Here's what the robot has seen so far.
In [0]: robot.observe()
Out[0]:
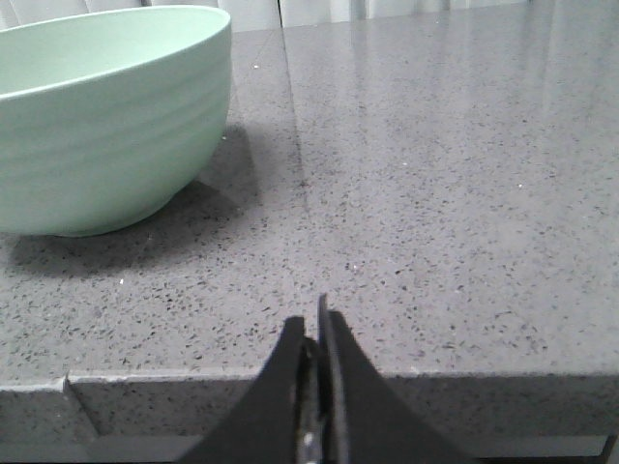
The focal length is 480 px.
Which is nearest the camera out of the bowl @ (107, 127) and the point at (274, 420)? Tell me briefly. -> Should be the point at (274, 420).
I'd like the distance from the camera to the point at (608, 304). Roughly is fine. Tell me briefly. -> Estimated at 8 inches.
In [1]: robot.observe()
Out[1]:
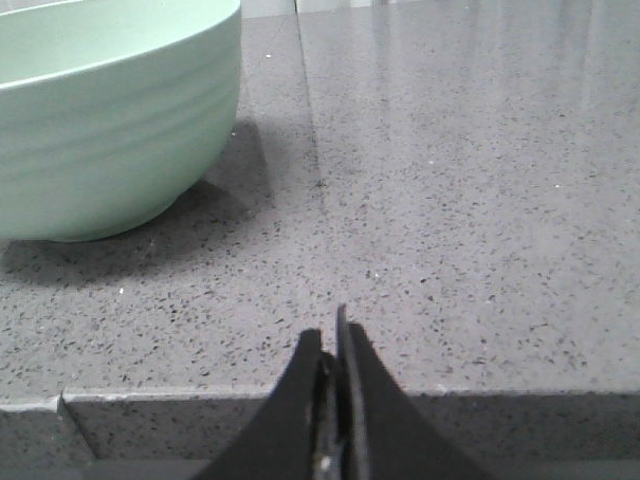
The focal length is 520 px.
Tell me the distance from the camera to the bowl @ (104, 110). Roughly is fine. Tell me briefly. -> Roughly 8 inches from the viewpoint.
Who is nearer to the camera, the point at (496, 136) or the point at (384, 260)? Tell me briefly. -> The point at (384, 260), it seems.
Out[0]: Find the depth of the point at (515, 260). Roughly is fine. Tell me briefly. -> Approximately 9 inches.
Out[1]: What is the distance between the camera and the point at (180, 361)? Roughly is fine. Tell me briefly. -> 8 inches, roughly.
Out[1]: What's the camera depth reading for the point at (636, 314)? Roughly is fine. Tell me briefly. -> 8 inches or so.
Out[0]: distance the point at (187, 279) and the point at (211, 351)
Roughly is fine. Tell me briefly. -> About 2 inches, straight-line.
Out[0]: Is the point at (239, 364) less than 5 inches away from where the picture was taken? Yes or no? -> no
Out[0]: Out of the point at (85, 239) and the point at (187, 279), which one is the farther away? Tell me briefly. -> The point at (85, 239), by depth.
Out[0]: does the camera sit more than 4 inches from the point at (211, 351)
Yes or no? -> yes
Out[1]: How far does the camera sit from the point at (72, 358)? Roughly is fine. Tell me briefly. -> The camera is 8 inches from the point at (72, 358).
